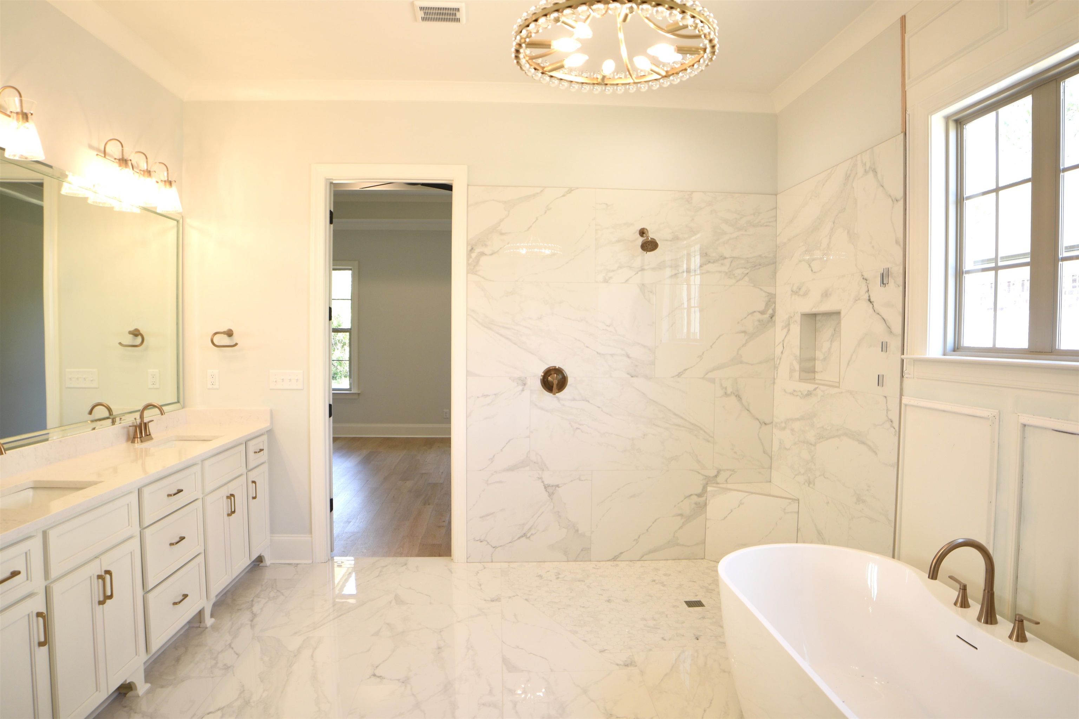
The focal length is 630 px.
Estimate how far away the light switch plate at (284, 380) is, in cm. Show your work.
Endpoints: (269, 379), (303, 380)
Real size ≈ 21.1 cm
Size in pixels = sqrt((303 - 269)^2 + (380 - 379)^2) = 34 px
Distance = focal length * real size / size in pixels = 630 * 21.1 / 34 = 391.0 cm
